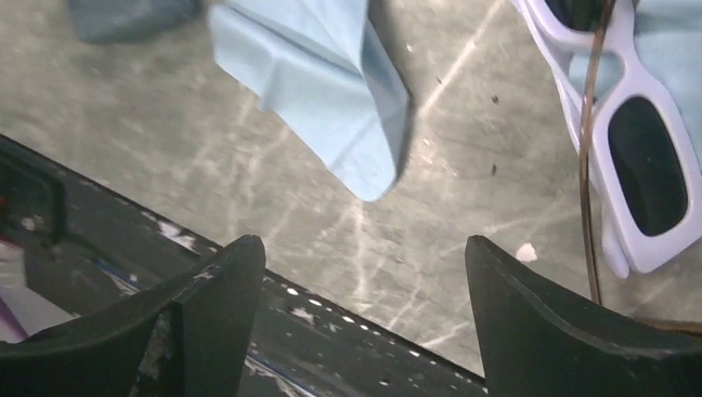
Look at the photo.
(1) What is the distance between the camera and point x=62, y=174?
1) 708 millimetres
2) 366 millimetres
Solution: 2)
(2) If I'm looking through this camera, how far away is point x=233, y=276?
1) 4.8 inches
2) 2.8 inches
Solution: 1)
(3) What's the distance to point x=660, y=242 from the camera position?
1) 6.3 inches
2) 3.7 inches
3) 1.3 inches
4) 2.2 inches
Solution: 1)
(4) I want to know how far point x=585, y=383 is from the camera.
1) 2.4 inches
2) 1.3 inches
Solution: 1)
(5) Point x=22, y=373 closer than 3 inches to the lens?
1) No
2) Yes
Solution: 2)
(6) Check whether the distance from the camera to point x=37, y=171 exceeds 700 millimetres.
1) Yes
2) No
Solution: 2)
